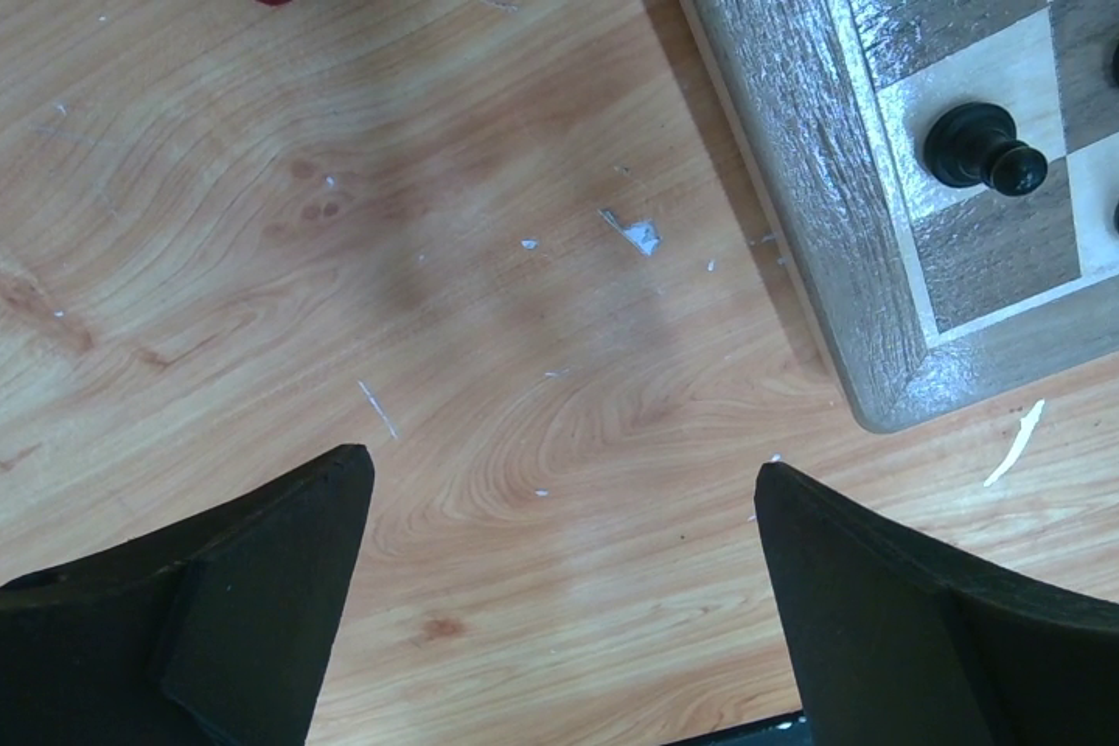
Input: From this photo, how wide is the black pawn at (975,154) in metres? Round it.
Output: 0.02
Input: Estimate how far the board at (979,288) lies from the black pawn at (975,154) in the physical scene. Measure in metres. Round it.
Output: 0.04
Input: Tell me the distance from the viewpoint to the white scrap at (1029,420). Measure in metres. Round it.
Output: 0.20
Input: Do you think the black pawn at (975,154) or the board at (979,288) is closer to the camera?
Output: black pawn
